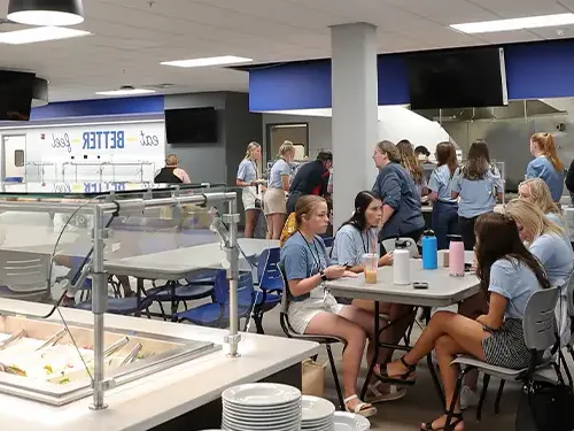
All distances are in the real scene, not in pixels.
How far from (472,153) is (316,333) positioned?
4065 millimetres

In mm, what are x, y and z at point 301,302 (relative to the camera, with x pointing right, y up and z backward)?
(67, -435, -4730)

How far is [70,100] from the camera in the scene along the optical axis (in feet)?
53.2

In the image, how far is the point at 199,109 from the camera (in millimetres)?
14836

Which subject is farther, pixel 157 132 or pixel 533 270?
pixel 157 132

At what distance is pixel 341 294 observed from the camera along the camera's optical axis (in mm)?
4305

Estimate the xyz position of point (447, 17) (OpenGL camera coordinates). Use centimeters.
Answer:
(120, 149, -724)

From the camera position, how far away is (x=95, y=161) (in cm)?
1708

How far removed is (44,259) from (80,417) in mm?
558

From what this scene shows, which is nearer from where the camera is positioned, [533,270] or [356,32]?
[533,270]

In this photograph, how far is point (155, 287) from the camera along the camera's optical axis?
5.04 metres

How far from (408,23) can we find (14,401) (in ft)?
19.3

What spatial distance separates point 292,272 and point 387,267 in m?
0.75

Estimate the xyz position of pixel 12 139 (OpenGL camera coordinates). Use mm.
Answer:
(-5459, 1502, -18507)

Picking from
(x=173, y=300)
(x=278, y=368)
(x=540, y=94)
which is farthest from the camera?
(x=540, y=94)

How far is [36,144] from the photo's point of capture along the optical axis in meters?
18.1

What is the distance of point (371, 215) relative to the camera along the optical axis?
510 cm

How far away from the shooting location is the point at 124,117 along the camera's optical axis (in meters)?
16.2

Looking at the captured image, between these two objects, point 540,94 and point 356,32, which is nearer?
point 356,32

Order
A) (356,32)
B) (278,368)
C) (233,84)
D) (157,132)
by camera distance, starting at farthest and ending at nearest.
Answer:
1. (157,132)
2. (233,84)
3. (356,32)
4. (278,368)

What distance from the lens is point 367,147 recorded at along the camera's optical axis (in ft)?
25.7

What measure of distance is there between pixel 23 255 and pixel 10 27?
512cm

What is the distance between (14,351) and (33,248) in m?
0.33
